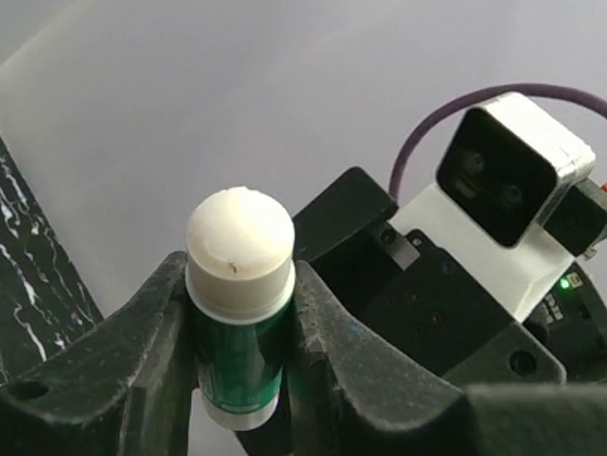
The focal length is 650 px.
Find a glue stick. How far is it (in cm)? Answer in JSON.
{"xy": [241, 275], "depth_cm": 10.2}
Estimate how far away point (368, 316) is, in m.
0.23
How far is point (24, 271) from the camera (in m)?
0.78
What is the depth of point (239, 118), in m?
0.84
